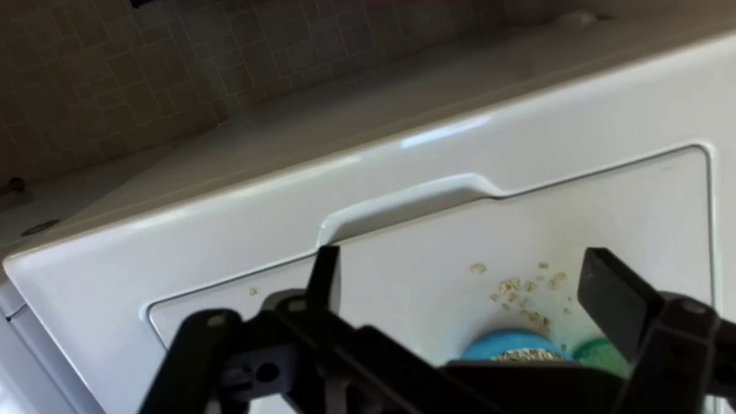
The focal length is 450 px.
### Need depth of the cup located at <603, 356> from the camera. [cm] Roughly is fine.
about 42 cm

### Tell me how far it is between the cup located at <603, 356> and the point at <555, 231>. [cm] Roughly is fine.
about 14 cm

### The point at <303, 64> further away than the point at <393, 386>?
yes

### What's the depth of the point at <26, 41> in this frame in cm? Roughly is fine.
about 128 cm

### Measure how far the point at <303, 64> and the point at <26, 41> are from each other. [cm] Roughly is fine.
about 77 cm

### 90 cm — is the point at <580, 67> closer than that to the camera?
yes

